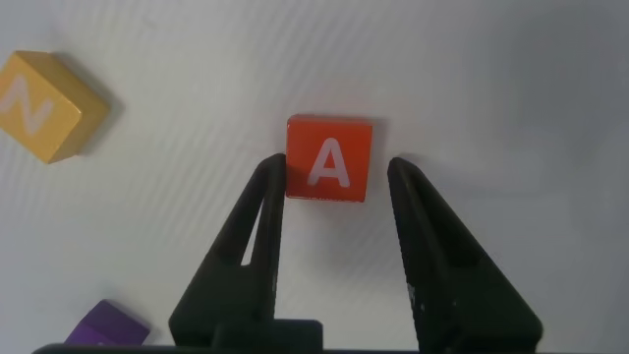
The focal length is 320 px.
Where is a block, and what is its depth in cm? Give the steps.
Pixel: (330, 156)
Edges: (286, 155), (368, 160)
Span in the image = √((368 − 286)² + (160 − 155)²) = 82 px
Real span ≈ 3.0 cm
Depth = focal length × real span / span in the image = 320 × 3.0 / 82 = 11.7 cm
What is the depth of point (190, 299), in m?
0.081
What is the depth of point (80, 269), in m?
0.156
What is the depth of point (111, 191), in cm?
14.2
